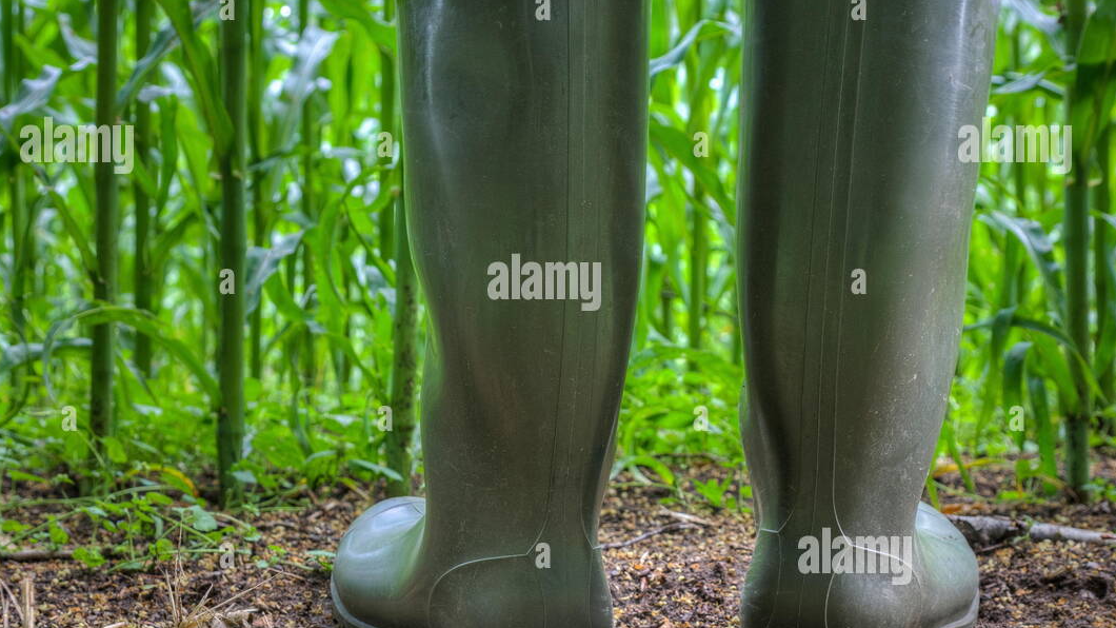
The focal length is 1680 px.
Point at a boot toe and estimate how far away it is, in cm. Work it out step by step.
Position in the image: (378, 560)
Endpoints: (351, 616), (405, 496)
Size in the image = sqrt((405 - 351)^2 + (616 - 496)^2) = 132 px
Real size ≈ 7.7 cm
Distance from the camera = focal length * real size / size in the image = 1680 * 7.7 / 132 = 98.0 cm
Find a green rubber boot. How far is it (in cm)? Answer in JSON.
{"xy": [512, 310], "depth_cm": 85.7}
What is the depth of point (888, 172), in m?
0.877
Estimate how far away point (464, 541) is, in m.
0.891
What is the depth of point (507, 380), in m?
0.865
